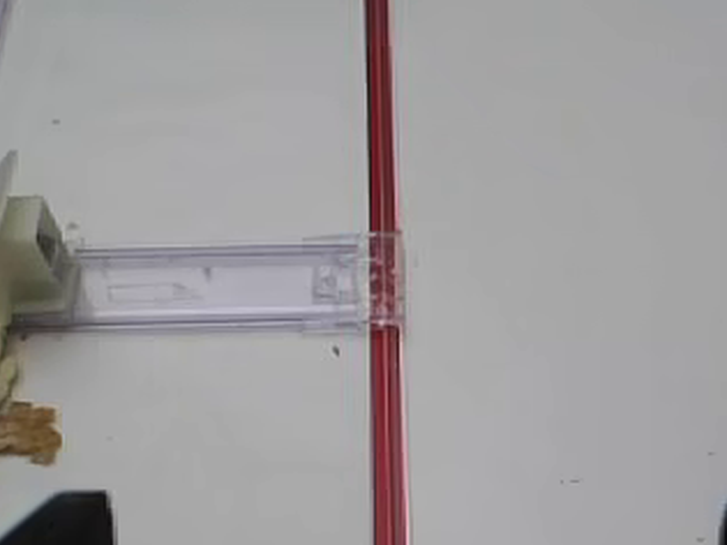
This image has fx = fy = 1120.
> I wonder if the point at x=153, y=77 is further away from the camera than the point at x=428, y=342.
yes
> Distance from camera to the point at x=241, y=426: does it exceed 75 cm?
no
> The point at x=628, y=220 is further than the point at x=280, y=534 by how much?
6.9 cm
